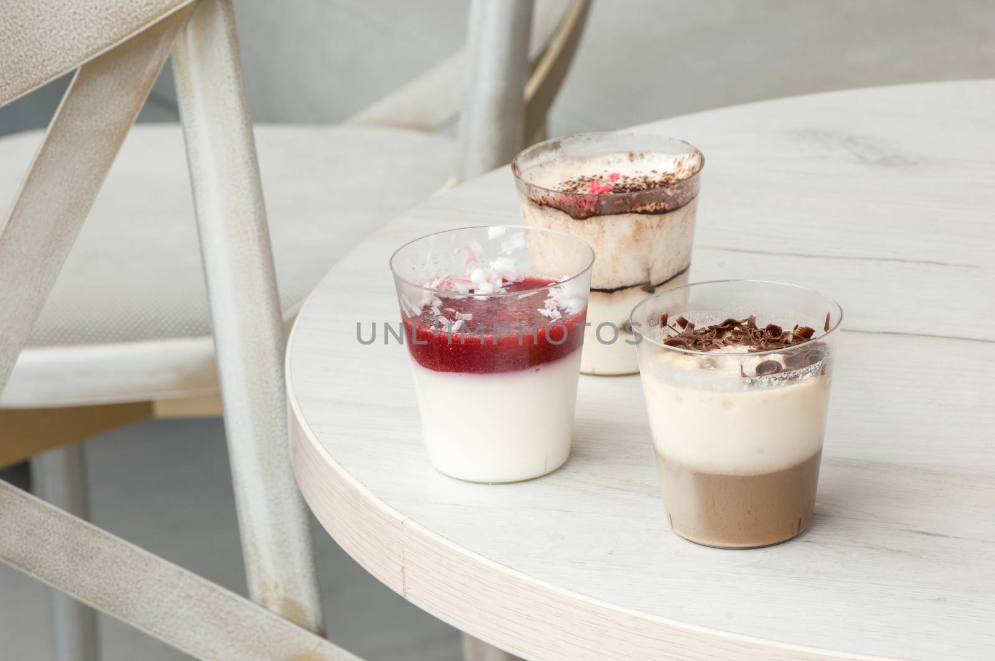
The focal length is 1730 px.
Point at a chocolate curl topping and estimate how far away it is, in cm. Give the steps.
Pixel: (739, 336)
Edge pixels: (660, 323), (821, 354)
Size in pixels = √((821 − 660)² + (354 − 323)²) = 164 px
True size ≈ 6.0 cm
Distance from the camera = focal length × true size ÷ size in pixels = 1730 × 6.0 ÷ 164 = 63.3 cm
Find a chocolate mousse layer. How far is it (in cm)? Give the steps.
Pixel: (739, 503)
Edge pixels: (665, 505), (814, 503)
Size in pixels = √((814 − 665)² + (505 − 503)²) = 149 px
True size ≈ 5.3 cm
Distance from the camera = focal length × true size ÷ size in pixels = 1730 × 5.3 ÷ 149 = 61.5 cm
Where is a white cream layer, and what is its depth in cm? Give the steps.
Pixel: (731, 415)
Edge pixels: (646, 401), (823, 431)
Size in pixels = √((823 − 646)² + (431 − 401)²) = 180 px
True size ≈ 6.4 cm
Distance from the camera = focal length × true size ÷ size in pixels = 1730 × 6.4 ÷ 180 = 61.5 cm
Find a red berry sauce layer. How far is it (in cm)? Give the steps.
Pixel: (492, 331)
Edge pixels: (407, 341), (586, 318)
Size in pixels = √((586 − 407)² + (341 − 318)²) = 180 px
True size ≈ 6.9 cm
Distance from the camera = focal length × true size ÷ size in pixels = 1730 × 6.9 ÷ 180 = 66.3 cm
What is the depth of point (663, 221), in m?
0.741
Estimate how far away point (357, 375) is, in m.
0.756
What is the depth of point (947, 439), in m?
0.685
